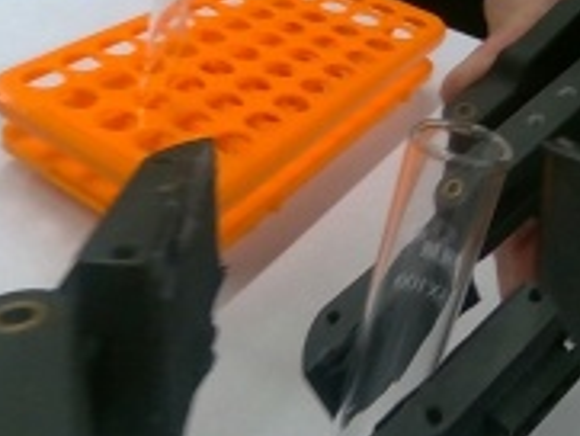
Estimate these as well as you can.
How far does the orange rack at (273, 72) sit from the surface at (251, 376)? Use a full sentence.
The distance from the surface at (251, 376) to the orange rack at (273, 72) is 6.3 inches.
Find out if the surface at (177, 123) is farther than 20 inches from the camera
no
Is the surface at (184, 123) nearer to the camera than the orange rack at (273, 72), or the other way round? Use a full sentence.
Between the orange rack at (273, 72) and the surface at (184, 123), the one that comes first in depth is the surface at (184, 123).
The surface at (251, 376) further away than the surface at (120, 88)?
no
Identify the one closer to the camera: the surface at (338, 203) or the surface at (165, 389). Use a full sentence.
Of the surface at (338, 203) and the surface at (165, 389), the one in front from the camera's view is the surface at (165, 389).
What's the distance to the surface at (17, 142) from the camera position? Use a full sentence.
The distance between the lens and the surface at (17, 142) is 12.5 inches.
